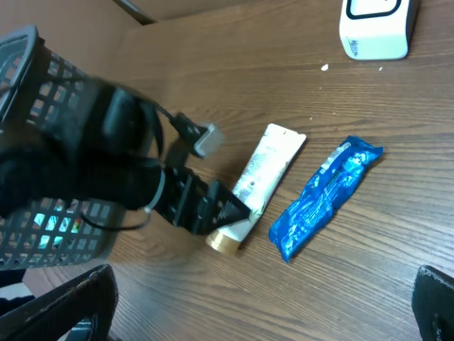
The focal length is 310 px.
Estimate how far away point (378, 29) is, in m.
0.398
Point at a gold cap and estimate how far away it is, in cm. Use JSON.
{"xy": [220, 242], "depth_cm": 45.1}
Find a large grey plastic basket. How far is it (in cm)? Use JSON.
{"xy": [43, 237], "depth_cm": 55.1}
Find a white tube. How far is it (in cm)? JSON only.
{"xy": [281, 141], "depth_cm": 48.0}
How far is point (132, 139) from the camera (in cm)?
31.5
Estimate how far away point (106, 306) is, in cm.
9.0
